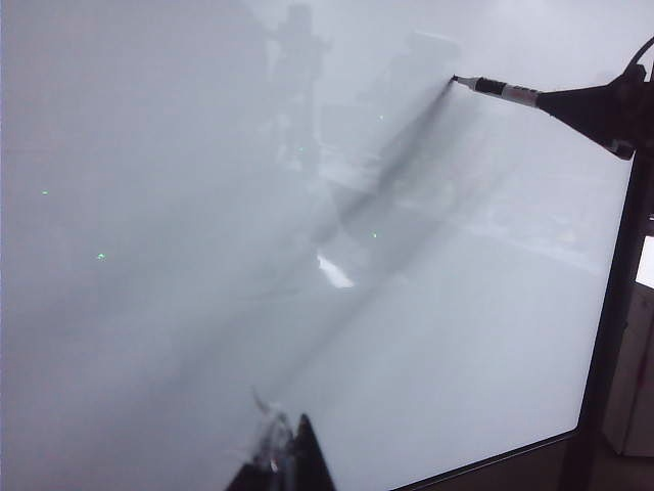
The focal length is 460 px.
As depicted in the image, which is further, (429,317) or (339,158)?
(429,317)

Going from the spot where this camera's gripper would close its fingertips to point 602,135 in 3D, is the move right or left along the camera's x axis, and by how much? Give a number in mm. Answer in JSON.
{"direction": "right", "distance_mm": 209}

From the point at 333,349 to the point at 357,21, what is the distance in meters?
0.321

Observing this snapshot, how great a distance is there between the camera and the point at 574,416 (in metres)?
0.717

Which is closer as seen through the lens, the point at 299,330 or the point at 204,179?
the point at 204,179

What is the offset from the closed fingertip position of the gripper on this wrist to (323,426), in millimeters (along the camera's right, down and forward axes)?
(-5, 166, 433)

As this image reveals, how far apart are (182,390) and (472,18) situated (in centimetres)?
45.0

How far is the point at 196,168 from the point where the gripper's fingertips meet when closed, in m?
0.319

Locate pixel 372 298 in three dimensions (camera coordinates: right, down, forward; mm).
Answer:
(40, 56, 500)

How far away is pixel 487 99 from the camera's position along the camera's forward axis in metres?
0.479

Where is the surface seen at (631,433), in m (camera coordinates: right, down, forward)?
(0.959, 0.605, 1.509)

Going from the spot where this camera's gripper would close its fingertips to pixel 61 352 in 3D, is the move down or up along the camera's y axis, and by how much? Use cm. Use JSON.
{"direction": "down", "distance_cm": 5.0}

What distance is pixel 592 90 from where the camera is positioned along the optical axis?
35.7cm

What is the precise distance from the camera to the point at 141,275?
39.0cm

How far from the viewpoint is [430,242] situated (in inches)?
20.01

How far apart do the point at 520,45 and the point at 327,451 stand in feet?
1.603

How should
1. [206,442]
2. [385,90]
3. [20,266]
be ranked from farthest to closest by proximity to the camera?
[206,442] > [385,90] > [20,266]

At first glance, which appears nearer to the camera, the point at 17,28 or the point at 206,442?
the point at 17,28

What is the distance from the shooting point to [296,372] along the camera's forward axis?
0.492 metres

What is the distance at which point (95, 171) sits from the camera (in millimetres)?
349

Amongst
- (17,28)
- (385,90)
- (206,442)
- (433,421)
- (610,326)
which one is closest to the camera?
(17,28)

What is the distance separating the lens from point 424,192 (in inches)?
19.02

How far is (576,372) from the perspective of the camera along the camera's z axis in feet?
2.252

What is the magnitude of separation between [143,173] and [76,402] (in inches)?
8.38

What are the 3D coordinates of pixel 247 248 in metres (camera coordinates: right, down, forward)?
(-0.080, 0.001, 0.422)

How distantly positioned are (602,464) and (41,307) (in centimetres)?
174.4

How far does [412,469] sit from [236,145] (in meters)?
0.469
